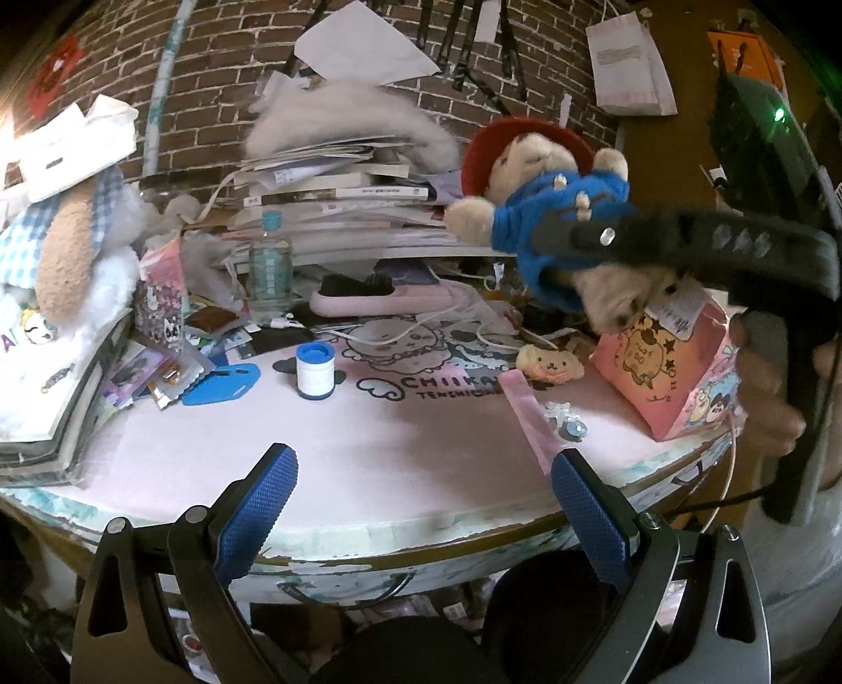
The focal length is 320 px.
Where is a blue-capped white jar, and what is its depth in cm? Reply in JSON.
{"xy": [313, 371], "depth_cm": 22.2}
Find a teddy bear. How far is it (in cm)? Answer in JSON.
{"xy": [548, 211], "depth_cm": 13.7}
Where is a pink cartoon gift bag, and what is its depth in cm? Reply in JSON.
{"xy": [669, 379], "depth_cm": 23.7}
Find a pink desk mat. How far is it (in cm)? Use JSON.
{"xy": [327, 448], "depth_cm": 19.9}
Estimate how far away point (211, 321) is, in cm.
27.6
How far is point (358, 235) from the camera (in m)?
0.363
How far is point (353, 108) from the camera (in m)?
0.400
